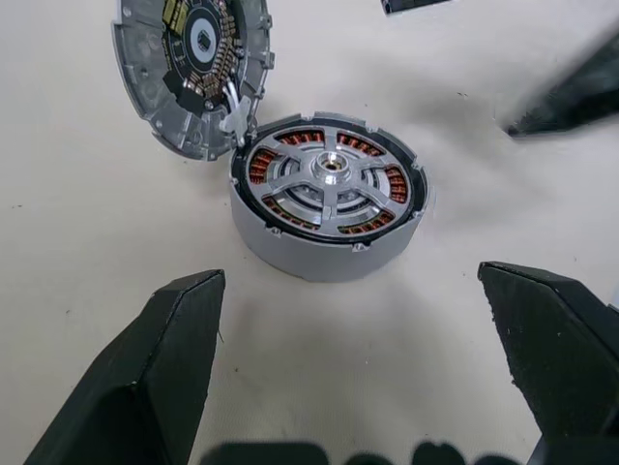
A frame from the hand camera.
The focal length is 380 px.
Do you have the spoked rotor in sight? yes
